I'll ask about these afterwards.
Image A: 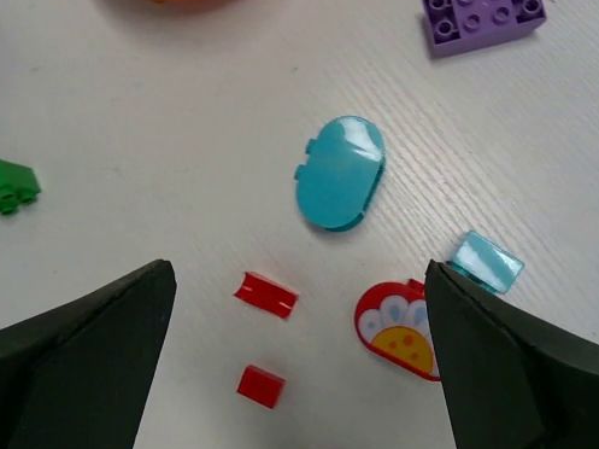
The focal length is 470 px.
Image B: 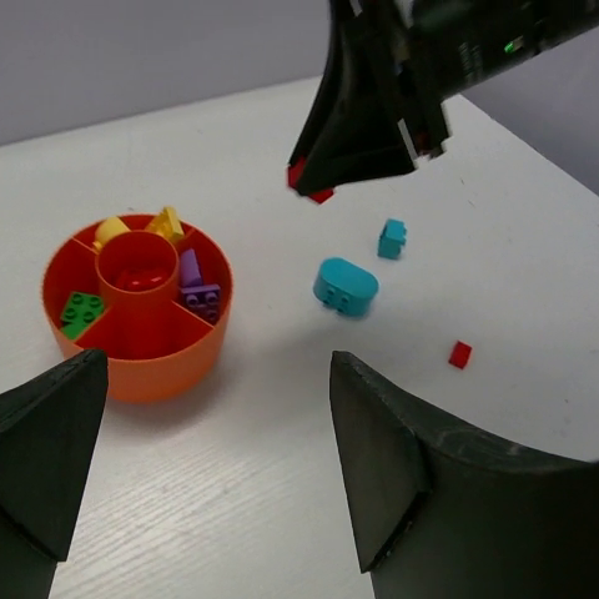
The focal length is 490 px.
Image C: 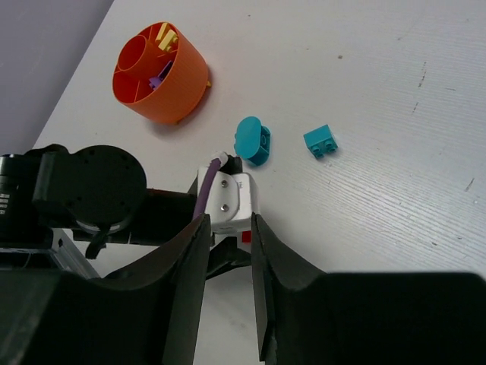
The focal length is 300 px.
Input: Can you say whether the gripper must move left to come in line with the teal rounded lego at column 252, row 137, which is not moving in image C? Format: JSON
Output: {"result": false}
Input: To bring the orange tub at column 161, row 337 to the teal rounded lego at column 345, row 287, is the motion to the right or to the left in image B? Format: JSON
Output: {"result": "right"}
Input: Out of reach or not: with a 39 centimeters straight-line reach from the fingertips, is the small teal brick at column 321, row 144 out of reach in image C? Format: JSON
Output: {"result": false}
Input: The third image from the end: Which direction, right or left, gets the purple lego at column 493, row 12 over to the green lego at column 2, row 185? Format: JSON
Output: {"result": "left"}
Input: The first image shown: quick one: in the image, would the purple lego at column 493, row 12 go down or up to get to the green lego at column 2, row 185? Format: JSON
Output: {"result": "down"}
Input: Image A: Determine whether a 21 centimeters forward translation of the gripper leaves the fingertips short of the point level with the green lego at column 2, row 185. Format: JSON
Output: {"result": false}
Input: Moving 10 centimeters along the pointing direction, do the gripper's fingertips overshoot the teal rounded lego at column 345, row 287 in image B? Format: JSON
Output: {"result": false}
